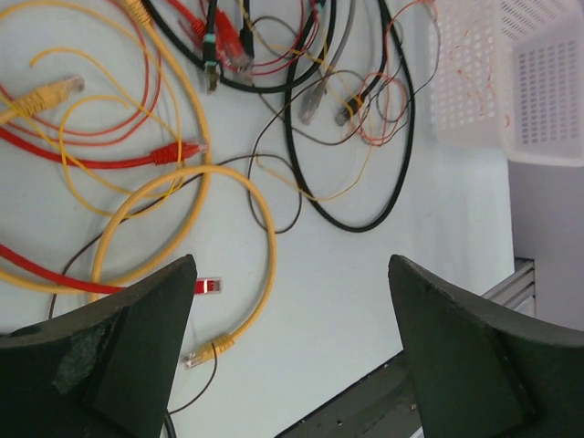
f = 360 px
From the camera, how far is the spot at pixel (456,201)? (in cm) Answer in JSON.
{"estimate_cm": 54}
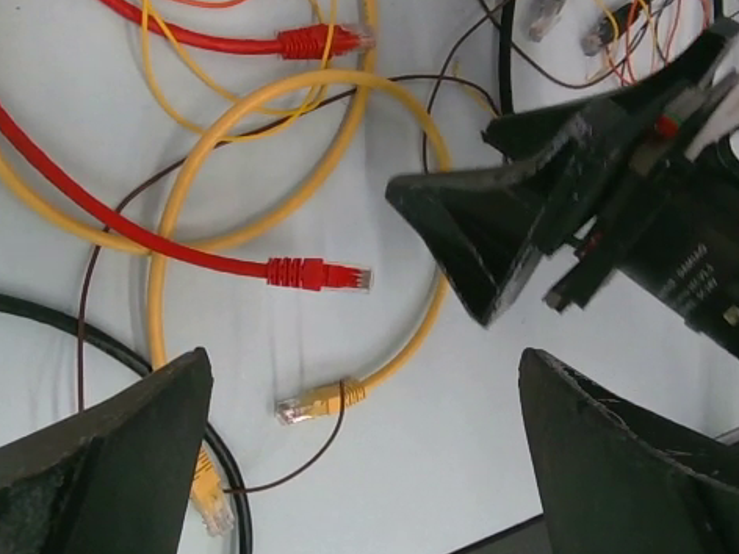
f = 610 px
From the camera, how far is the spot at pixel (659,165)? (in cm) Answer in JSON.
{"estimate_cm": 20}
